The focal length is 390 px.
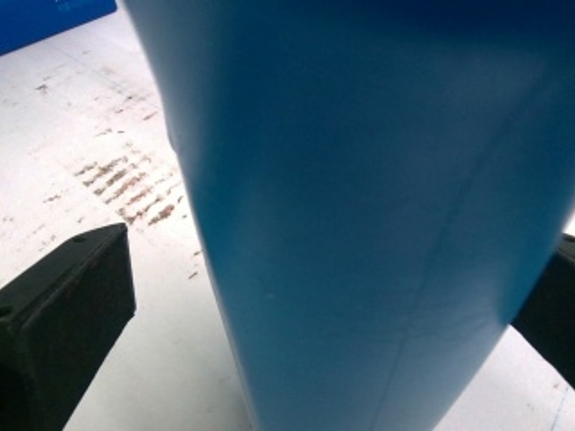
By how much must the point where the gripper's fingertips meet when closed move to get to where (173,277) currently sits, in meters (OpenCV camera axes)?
(-0.061, 0.023, 0.073)

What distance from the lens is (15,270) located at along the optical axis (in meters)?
0.19

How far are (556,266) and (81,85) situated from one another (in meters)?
0.33

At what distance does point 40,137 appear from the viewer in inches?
10.11

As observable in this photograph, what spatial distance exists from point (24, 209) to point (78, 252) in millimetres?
176

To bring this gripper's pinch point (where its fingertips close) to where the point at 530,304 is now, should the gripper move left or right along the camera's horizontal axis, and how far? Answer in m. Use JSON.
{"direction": "right", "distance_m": 0.045}

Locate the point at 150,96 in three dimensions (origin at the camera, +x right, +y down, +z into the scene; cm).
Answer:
(-10.3, -8.9, 28.9)

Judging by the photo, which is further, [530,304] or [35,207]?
[35,207]

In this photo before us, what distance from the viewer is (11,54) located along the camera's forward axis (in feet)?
1.10

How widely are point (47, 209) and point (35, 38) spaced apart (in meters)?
0.23

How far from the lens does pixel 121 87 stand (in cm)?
29.7

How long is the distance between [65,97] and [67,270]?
27.3 cm

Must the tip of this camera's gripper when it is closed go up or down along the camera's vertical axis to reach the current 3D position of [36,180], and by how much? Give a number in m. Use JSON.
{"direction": "up", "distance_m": 0.027}

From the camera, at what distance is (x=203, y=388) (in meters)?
0.15

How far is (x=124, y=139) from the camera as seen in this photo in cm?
25.5

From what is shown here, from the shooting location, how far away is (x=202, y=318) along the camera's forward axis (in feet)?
0.56

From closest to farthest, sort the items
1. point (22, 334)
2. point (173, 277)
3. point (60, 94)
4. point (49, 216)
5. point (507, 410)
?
1. point (22, 334)
2. point (507, 410)
3. point (173, 277)
4. point (49, 216)
5. point (60, 94)

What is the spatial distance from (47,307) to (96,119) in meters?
0.24

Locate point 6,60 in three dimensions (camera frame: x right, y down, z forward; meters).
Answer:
(-0.244, -0.135, 0.330)

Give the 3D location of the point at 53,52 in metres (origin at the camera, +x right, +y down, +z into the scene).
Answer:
(-0.207, -0.144, 0.337)

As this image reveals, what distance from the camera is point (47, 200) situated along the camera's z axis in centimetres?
21.9

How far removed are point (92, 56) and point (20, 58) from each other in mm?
64

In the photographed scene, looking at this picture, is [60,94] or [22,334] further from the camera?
[60,94]

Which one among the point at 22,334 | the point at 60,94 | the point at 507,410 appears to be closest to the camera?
the point at 22,334

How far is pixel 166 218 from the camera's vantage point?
0.21 metres

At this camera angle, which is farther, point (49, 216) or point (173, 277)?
point (49, 216)

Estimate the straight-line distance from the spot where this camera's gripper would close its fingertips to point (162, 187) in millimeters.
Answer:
139
